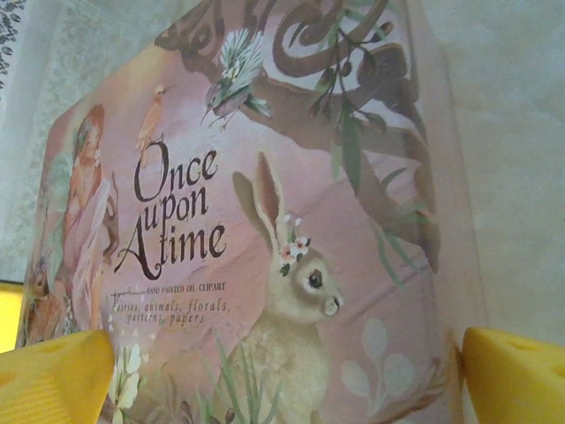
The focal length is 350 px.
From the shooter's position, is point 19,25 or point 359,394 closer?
point 359,394

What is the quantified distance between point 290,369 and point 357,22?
95mm

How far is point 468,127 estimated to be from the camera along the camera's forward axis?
15.3cm

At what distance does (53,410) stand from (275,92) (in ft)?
0.325

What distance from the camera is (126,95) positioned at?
174 millimetres

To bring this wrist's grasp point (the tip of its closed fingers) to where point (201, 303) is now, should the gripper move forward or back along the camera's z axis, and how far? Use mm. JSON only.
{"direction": "forward", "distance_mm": 21}

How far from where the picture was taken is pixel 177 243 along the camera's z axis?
12.8 cm

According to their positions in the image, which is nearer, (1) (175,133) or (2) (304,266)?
(2) (304,266)

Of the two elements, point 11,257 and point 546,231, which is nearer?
point 546,231

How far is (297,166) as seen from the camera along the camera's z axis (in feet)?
0.324

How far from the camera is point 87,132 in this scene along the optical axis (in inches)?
7.68

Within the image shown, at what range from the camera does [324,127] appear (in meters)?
0.095

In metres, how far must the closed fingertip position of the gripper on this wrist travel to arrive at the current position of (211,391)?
0.031

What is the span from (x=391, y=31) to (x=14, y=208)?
25.36 inches

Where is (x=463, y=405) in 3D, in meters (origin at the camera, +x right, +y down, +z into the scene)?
(0.042, 0.044, 0.080)

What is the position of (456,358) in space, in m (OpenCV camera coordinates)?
(0.042, 0.034, 0.083)

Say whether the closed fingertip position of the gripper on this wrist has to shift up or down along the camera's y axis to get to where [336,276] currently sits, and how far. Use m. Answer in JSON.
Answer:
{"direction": "up", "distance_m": 0.021}

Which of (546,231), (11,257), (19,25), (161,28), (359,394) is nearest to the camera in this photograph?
(359,394)

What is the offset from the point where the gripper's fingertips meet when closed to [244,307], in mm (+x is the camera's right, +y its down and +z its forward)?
(-12, -8, 9)

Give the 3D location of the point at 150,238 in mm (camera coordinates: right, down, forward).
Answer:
(-54, 9, 141)

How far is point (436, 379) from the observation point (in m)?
0.069

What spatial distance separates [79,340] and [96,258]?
9.5cm

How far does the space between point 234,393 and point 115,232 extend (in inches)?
3.88

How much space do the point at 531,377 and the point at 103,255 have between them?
16.5 centimetres

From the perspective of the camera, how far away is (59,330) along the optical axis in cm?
17.8

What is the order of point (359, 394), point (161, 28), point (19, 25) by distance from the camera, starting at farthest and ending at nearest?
1. point (19, 25)
2. point (161, 28)
3. point (359, 394)

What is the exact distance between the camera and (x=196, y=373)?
11.0 centimetres
